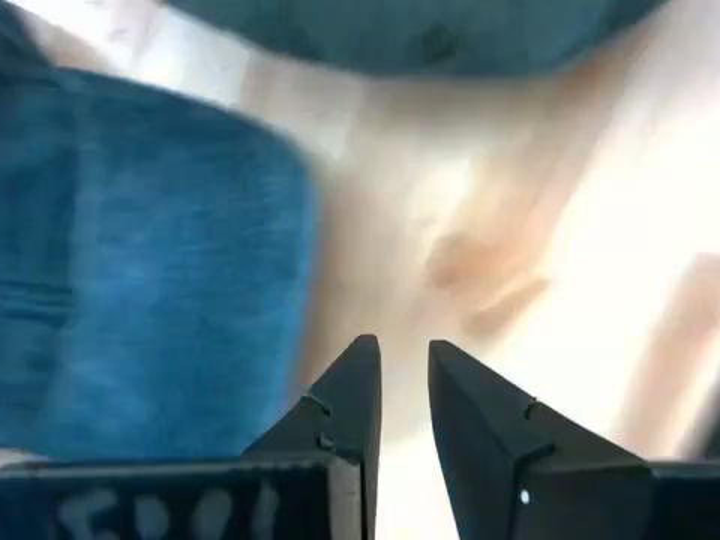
Depth estimate for the point at (x=570, y=75), please. Answer in inches. 5.9 inches.
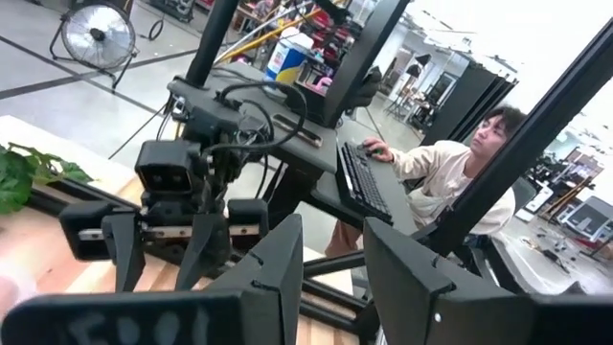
Depth estimate for the table near (x=72, y=230), please. Answer in inches. 11.1 inches.
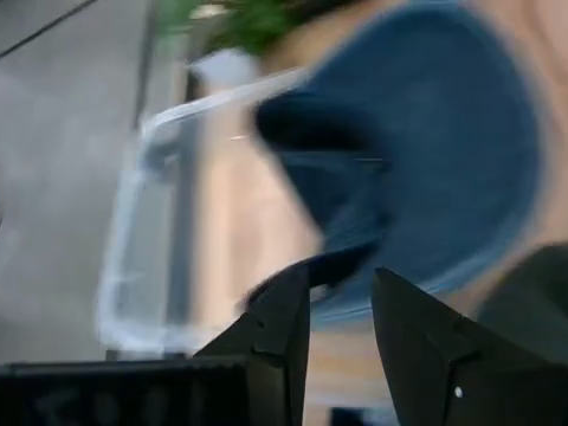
Depth estimate for the point at (x=28, y=295), please. Answer in inches. 80.6 inches.
